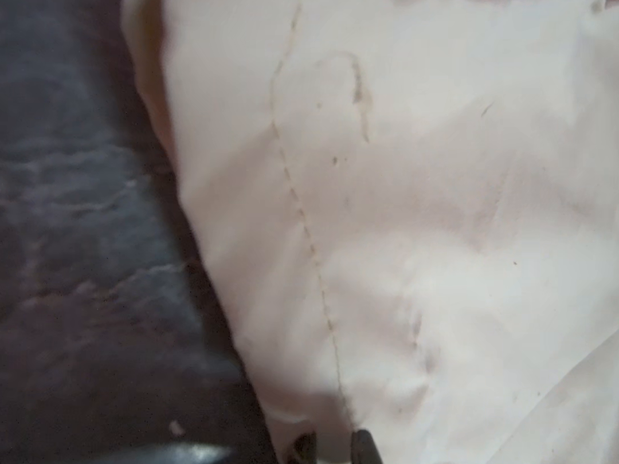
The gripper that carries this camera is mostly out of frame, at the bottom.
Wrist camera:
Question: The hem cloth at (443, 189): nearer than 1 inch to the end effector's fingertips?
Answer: No.

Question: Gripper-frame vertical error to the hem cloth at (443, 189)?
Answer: 5.2 cm up.

